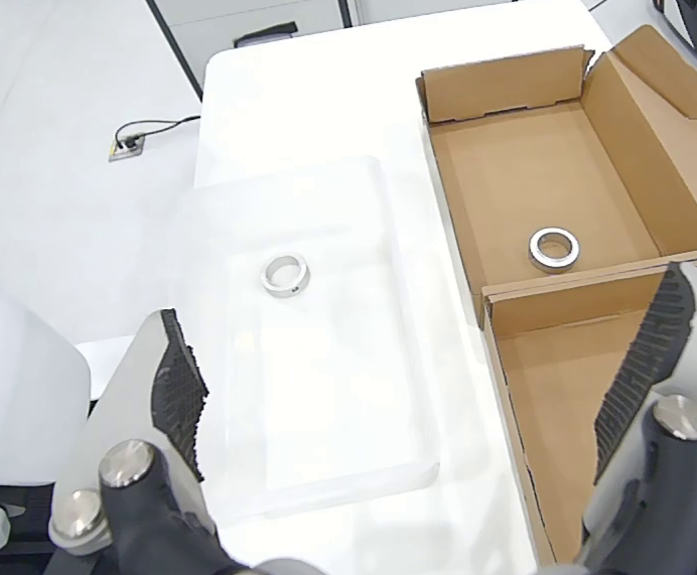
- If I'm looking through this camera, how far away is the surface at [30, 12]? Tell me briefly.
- Seen from the camera, the surface at [30, 12] lies at a depth of 2.422 metres.
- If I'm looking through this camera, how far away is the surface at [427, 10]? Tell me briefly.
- Seen from the camera, the surface at [427, 10] lies at a depth of 1.010 metres.
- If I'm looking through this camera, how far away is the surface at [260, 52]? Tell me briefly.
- Seen from the camera, the surface at [260, 52] lies at a depth of 0.771 metres.
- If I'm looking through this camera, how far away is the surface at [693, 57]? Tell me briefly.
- Seen from the camera, the surface at [693, 57] lies at a depth of 1.494 metres.
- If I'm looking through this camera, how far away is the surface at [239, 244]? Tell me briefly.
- Seen from the camera, the surface at [239, 244] lies at a depth of 0.572 metres.
